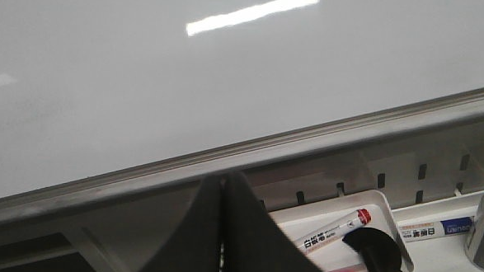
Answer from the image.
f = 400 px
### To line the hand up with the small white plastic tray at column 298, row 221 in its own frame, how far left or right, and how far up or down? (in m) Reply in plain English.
Aligning the claw with the small white plastic tray at column 298, row 221 in the gripper frame takes 0.077 m to the right and 0.195 m down.

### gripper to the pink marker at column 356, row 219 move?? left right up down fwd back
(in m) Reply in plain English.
The fingertips need to go 0.131 m to the right, 0.181 m down and 0.227 m forward.

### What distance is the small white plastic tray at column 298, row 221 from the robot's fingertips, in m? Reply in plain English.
The small white plastic tray at column 298, row 221 is 0.320 m away.

